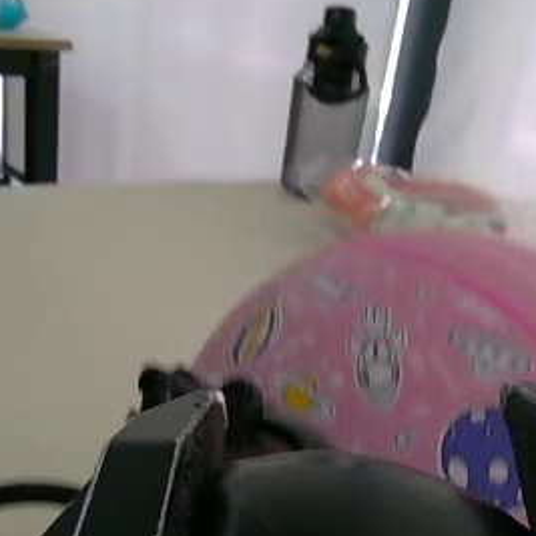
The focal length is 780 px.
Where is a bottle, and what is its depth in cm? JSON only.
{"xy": [330, 89], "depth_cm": 86.9}
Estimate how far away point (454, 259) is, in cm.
22.6
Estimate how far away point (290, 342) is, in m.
0.215
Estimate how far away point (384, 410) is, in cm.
19.3
